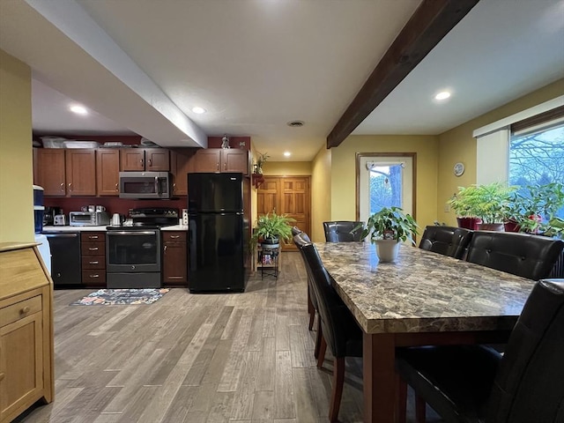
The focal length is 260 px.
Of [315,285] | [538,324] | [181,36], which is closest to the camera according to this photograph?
[538,324]

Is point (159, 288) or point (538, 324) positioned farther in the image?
point (159, 288)

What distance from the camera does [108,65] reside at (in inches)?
69.7

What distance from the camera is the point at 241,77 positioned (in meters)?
2.32

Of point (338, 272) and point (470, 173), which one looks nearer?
point (338, 272)

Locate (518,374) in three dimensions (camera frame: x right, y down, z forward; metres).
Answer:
(0.64, 0.44, 0.71)

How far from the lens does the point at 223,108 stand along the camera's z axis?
307 cm

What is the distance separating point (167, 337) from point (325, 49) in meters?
2.73

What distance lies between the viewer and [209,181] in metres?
3.55

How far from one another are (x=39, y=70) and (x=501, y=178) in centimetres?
454

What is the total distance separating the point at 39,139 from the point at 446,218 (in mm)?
6489

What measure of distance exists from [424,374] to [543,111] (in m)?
3.00

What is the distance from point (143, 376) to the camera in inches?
71.4

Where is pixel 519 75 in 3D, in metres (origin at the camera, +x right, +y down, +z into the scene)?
(2.16, -1.24, 2.39)

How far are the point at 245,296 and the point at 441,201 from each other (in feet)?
11.3

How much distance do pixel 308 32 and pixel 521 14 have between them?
129 centimetres

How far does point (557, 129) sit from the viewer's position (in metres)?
2.59

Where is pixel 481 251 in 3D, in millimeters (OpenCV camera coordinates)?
(1443, 290, 1899)

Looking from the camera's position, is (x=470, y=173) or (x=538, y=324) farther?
(x=470, y=173)

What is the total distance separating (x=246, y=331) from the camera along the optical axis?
8.10ft

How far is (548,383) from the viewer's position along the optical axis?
2.23 feet

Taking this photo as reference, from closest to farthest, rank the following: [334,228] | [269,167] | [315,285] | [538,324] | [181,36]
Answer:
[538,324] < [315,285] < [181,36] < [334,228] < [269,167]

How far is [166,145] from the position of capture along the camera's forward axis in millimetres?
3938
